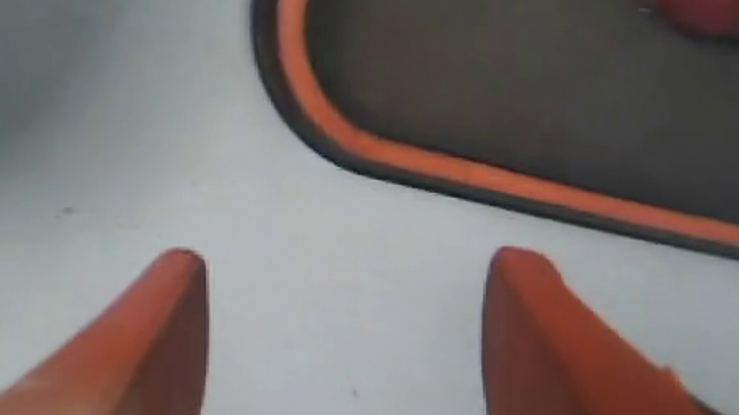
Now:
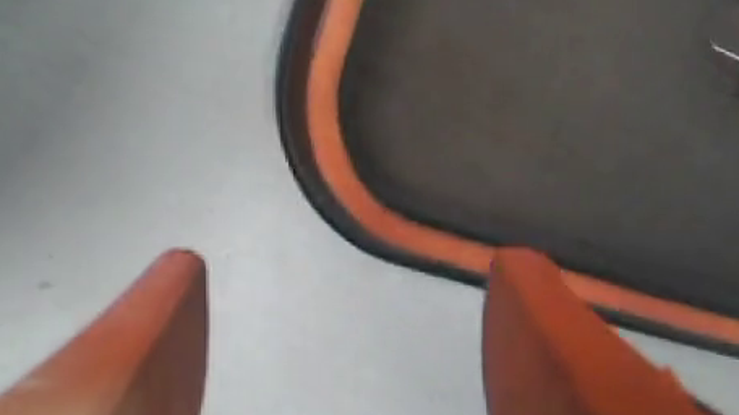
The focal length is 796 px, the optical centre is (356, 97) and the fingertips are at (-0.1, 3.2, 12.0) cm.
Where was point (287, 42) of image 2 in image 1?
out of view
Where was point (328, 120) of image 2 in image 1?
[299, 57]
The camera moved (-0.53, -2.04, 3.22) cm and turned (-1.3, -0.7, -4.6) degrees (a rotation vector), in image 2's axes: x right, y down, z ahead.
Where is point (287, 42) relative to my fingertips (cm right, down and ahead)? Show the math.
In image 1: out of view, so can't triangulate
Depth ~ 16.6 cm
Right of the camera = (x - centre x) * depth / focal length = (287 - 356) * 16.6 / 796 = -1.4 cm
Down from the camera = (y - centre y) * depth / focal length = (42 - 97) * 16.6 / 796 = -1.1 cm
Offset = (right, down, depth) - fingertips = (-1.4, -1.1, 16.6) - (-0.1, 3.2, 12.0) = (-1.3, -4.3, 4.6) cm
Between the fingers? no
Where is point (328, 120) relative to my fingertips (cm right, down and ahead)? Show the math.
In image 1: (299, 57)
Lens distortion: small
Without the rotation = (299, 57) rotated by (1.3, 0.7, 4.6) degrees = (313, 35)
Shift in y = 35 - 120 = -85 px
Pixels from centre = 35 - 97 = -62 px
Depth = (focal length * move down - pixels from centre * move ahead) / shift = (796 * (-2.04) - (-62) * 3.22) / (-85) = (-1623.84 - (-199.64)) / (-85) = -1424.2 / (-85) = 16.8 cm
Right of the camera = (x - centre x) * depth / focal length = (328 - 356) * 16.8 / 796 = -0.6 cm
Down from the camera = (y - centre y) * depth / focal length = (120 - 97) * 16.8 / 796 = 0.5 cm
Offset = (right, down, depth) - fingertips = (-0.6, 0.5, 16.8) - (-0.1, 3.2, 12.0) = (-0.5, -2.7, 4.8) cm
Between the fingers? no
